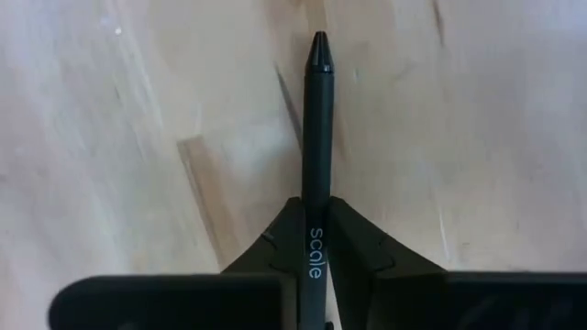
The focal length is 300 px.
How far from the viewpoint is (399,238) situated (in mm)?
108

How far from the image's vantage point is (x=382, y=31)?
0.325 ft

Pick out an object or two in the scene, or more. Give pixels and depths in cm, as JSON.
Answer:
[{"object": "black pen", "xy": [317, 119], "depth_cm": 9.4}]

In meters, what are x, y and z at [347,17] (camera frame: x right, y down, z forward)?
(0.018, -0.048, 0.099)

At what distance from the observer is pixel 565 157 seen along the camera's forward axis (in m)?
0.100

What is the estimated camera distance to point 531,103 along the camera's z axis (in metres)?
0.098

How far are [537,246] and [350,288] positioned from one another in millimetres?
76

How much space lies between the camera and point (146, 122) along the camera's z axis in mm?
110

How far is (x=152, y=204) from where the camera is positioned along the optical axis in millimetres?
115

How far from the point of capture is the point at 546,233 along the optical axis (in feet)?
0.340

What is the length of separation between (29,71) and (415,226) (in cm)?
15.4

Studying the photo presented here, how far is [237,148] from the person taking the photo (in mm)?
109

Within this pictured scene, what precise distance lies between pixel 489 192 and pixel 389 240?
2.16 inches

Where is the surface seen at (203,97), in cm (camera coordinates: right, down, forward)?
(-3.2, -2.3, 10.7)

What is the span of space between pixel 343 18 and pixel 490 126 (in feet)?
0.202
